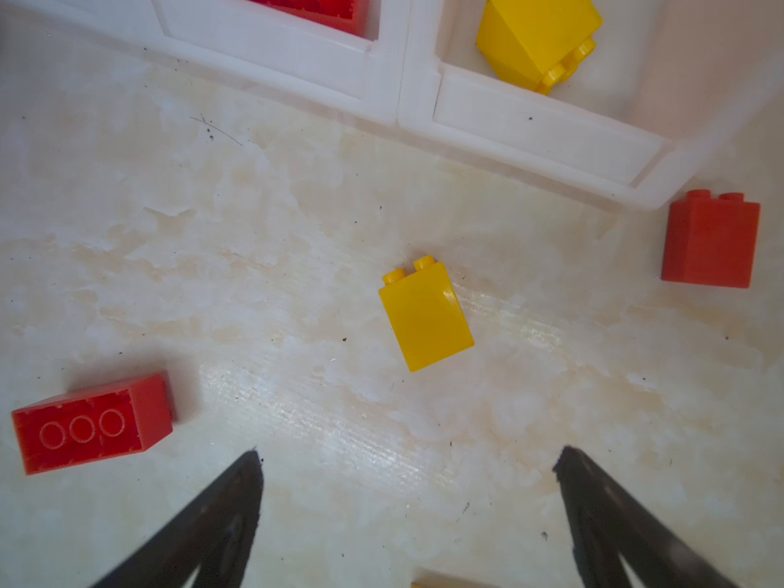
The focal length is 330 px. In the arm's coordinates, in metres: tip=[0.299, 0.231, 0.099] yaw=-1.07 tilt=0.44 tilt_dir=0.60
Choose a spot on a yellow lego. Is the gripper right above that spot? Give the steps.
Yellow lego: pixel (420, 301)
Where the gripper would land: (413, 374)
Offset right in the image: about 0.005 m
Offset up in the image: about 0.041 m
Image right, in the arm's axes = (cos(yaw), sin(yaw)) = (cos(-1.07), sin(-1.07)) = (0.480, -0.877)
Image up, in the arm's axes = (-sin(yaw), cos(yaw)) = (0.877, 0.480)
Move = offset right * image right + offset up * image up = 0.005 * (0.480, -0.877) + 0.041 * (0.877, 0.480) = (0.038, 0.015) m
New position = tip + move = (0.299, 0.231) + (0.038, 0.015) = (0.337, 0.246) m
Length of the move = sqrt(0.038^2 + 0.015^2) = 0.041 m
Lined up (within 0.02 m)? 0.041 >= 0.02, so no
